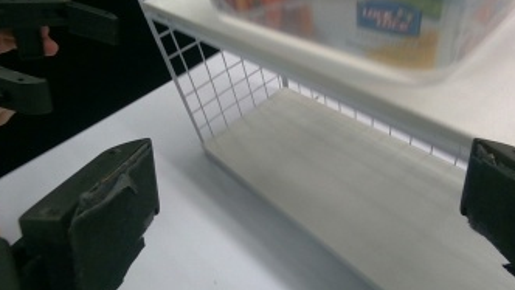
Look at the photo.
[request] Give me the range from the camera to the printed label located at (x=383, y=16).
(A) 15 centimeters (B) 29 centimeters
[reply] (A)
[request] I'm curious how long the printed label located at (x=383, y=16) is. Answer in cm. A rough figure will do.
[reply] 3 centimeters
